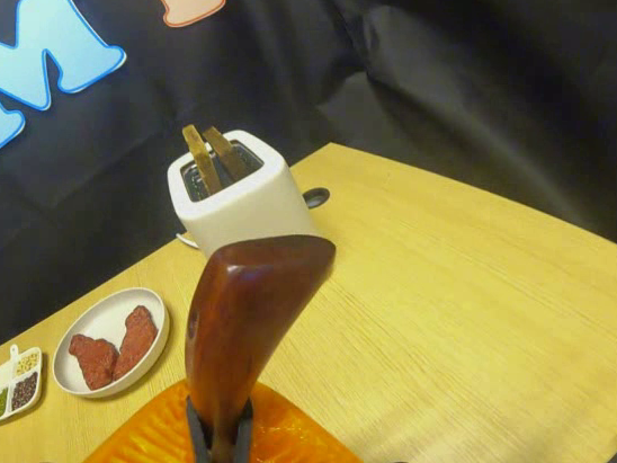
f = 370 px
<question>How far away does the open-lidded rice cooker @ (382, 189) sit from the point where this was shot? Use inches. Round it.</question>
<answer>can't see any open-lidded rice cooker</answer>
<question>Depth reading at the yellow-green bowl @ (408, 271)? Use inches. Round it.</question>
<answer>not in this picture</answer>
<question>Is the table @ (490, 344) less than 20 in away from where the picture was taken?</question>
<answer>yes</answer>
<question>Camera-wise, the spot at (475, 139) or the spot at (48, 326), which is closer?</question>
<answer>the spot at (48, 326)</answer>
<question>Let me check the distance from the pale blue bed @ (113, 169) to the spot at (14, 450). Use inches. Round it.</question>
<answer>no pale blue bed in this image</answer>
